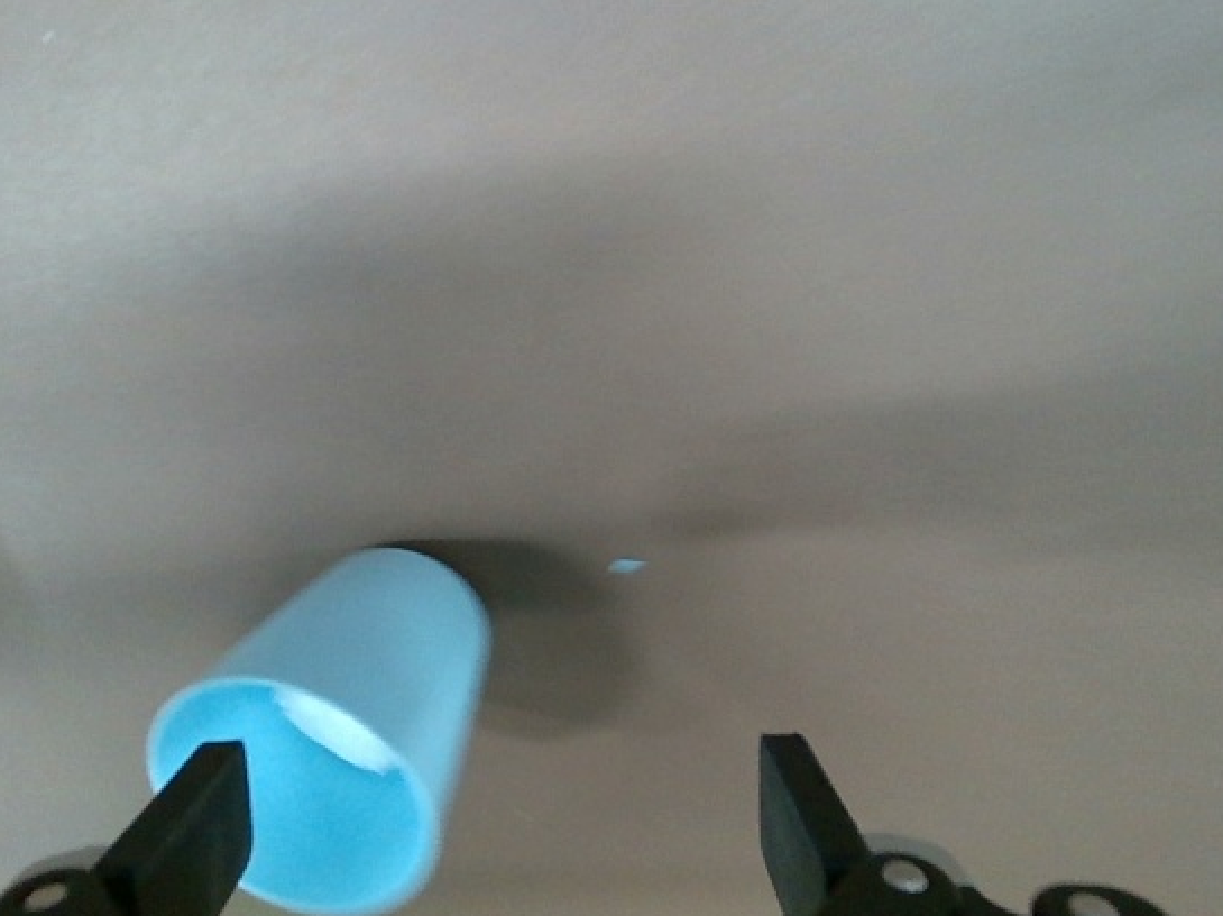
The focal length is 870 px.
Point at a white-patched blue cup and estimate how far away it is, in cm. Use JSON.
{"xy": [348, 697], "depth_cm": 19.4}
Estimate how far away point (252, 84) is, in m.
0.23
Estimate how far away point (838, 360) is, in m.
0.23
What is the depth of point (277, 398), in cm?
26.3
